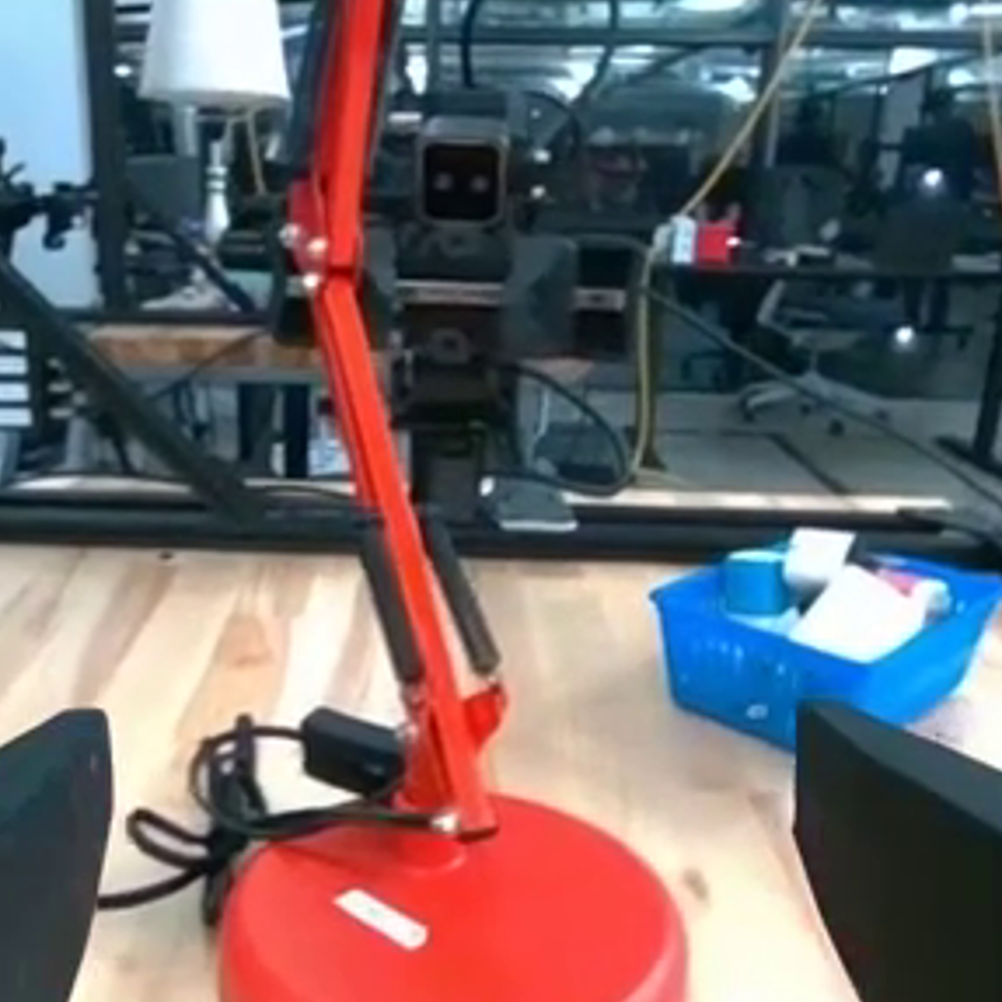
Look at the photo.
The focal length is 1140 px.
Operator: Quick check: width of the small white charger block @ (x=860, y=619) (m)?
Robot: 0.039 m
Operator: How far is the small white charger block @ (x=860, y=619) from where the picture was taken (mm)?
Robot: 497 mm
